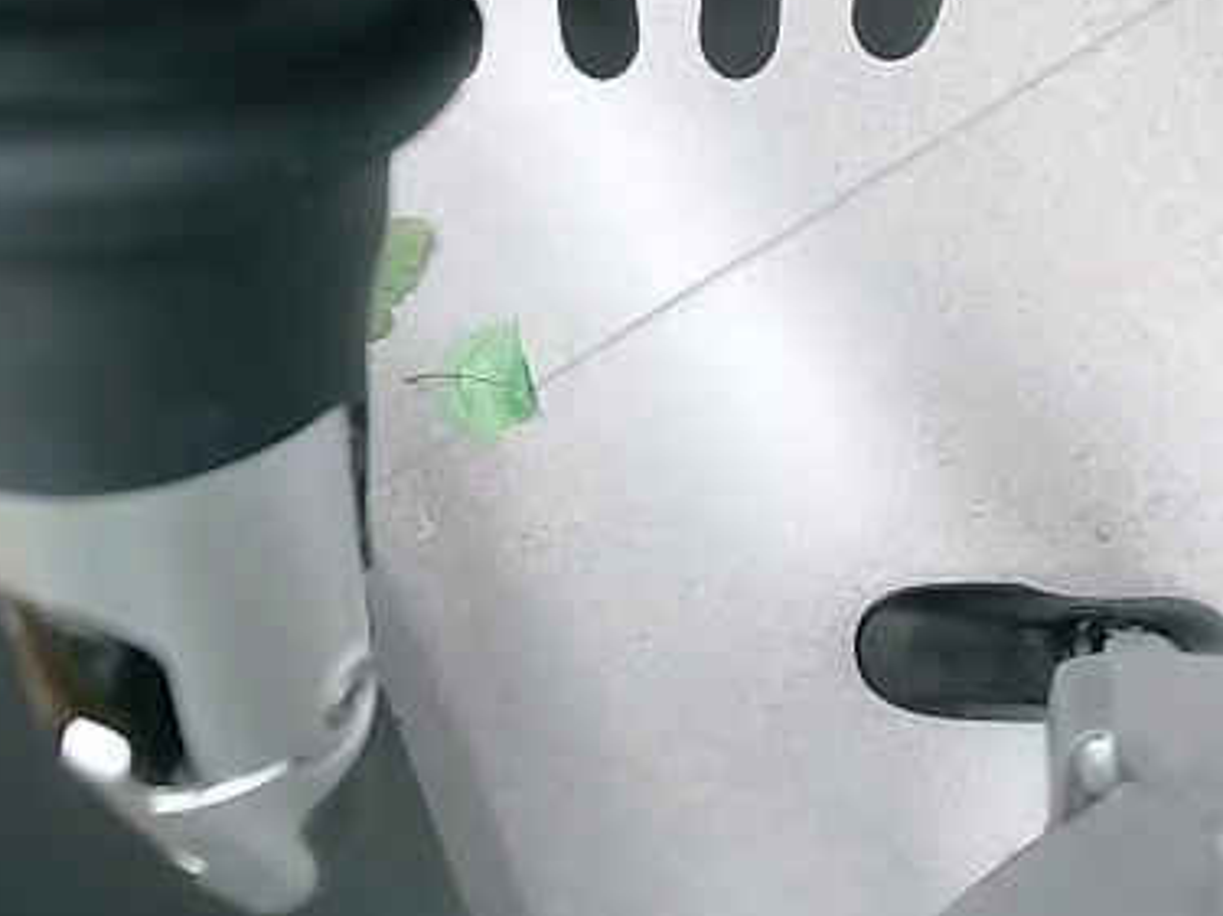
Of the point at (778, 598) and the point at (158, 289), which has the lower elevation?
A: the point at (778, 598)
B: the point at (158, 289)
A
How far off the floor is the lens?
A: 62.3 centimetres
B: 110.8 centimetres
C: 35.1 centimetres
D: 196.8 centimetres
A
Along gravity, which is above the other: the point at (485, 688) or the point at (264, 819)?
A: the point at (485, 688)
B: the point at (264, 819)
B
